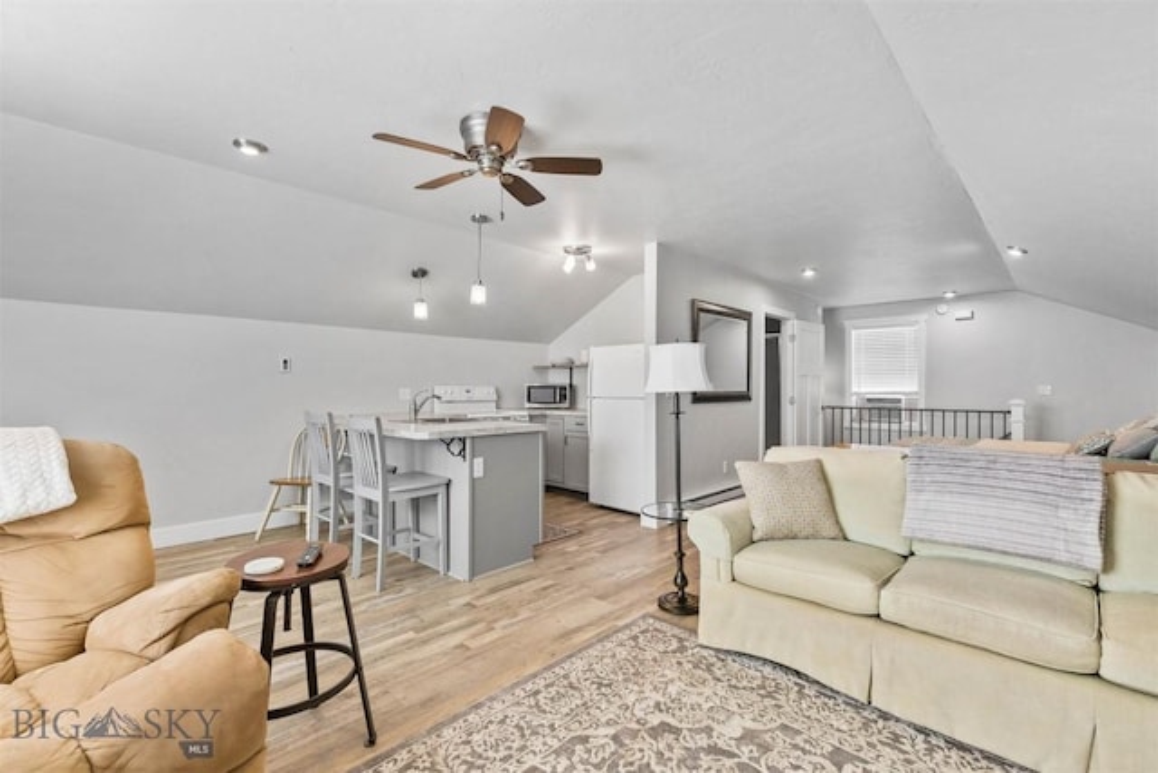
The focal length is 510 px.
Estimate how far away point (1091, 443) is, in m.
3.25
